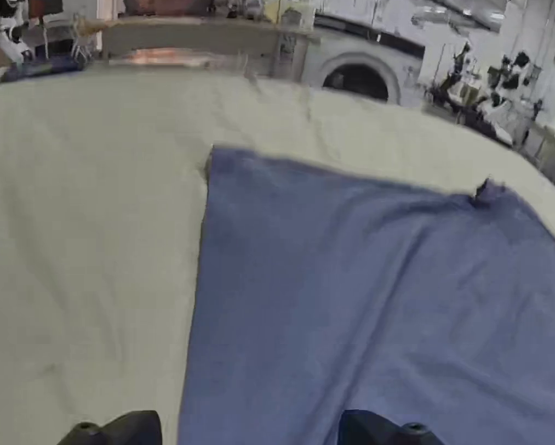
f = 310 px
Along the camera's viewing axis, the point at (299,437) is 6.4 in out.
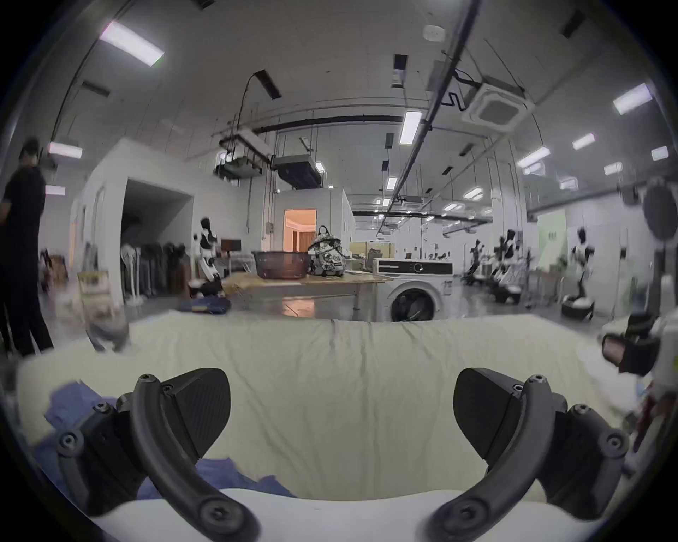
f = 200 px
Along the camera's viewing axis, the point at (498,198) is 197.8 in out.
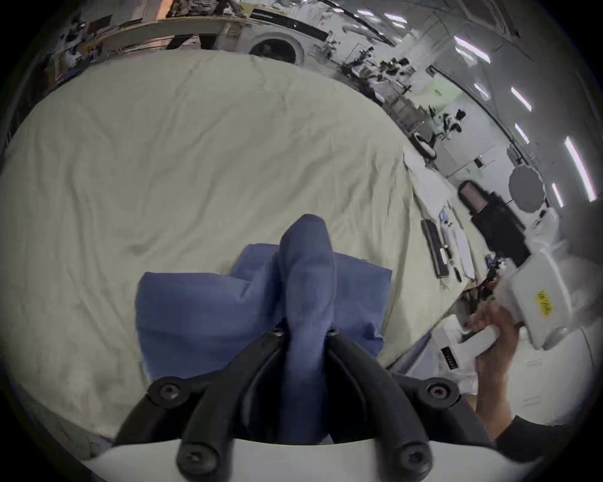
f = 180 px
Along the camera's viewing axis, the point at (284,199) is 9.5 in out.
